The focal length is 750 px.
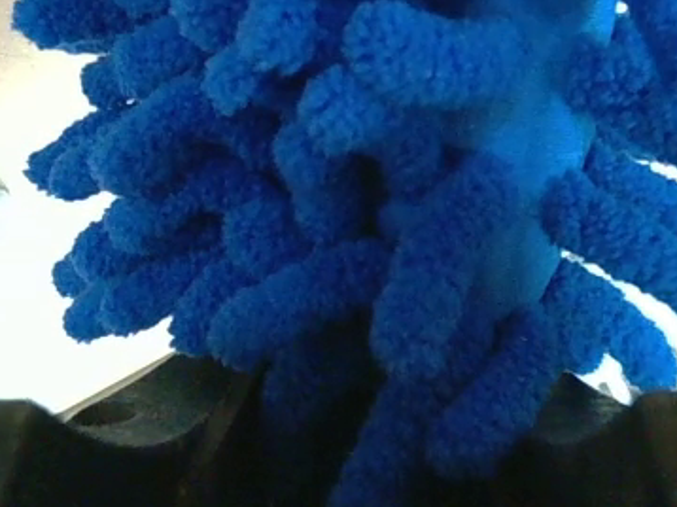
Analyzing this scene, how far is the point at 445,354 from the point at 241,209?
29mm

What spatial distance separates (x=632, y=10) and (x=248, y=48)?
3.9 cm

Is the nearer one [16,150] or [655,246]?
[655,246]

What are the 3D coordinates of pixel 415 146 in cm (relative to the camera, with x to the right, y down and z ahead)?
(0.8, -1.1, 7.5)

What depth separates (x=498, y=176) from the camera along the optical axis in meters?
0.077

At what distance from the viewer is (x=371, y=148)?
74mm

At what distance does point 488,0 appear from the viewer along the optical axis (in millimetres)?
73

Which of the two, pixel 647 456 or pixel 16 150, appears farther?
pixel 16 150

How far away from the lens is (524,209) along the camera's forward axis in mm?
82

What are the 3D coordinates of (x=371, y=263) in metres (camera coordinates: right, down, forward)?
(0.004, 0.001, 0.082)

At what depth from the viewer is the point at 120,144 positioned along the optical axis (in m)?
0.085

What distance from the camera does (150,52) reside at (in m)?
0.087

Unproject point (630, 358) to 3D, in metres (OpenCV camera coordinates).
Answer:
(0.037, 0.013, 0.093)

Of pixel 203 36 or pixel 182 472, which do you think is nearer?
pixel 182 472

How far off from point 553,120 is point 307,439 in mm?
47

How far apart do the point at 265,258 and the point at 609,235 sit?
0.040 meters

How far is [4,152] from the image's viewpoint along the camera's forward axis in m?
0.271

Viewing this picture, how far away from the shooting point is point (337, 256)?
8.3 centimetres

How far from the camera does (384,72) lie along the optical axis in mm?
68

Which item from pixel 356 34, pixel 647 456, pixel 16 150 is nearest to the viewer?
pixel 647 456

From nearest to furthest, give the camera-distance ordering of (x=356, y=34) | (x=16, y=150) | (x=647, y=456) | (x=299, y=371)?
(x=647, y=456), (x=356, y=34), (x=299, y=371), (x=16, y=150)

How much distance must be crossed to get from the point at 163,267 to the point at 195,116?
23 millimetres

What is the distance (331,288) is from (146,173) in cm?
2.5
